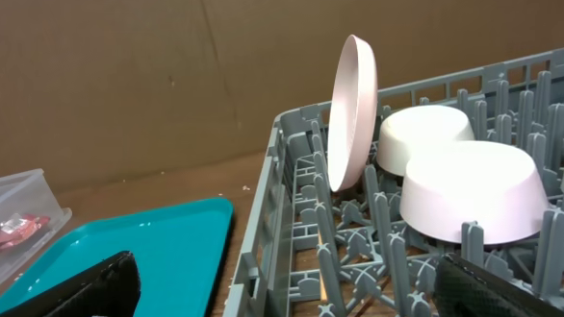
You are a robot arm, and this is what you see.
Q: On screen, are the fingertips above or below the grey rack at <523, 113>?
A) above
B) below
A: B
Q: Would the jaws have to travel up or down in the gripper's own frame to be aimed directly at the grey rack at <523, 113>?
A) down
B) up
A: A
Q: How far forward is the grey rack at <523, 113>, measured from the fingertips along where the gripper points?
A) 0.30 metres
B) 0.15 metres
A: A
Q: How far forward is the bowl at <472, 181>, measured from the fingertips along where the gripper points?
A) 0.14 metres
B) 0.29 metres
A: A
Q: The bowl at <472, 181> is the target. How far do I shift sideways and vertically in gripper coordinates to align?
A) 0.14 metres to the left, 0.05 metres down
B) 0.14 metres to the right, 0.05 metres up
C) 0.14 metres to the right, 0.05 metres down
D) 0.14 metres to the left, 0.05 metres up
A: C
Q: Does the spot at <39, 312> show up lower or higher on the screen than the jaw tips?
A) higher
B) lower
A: B
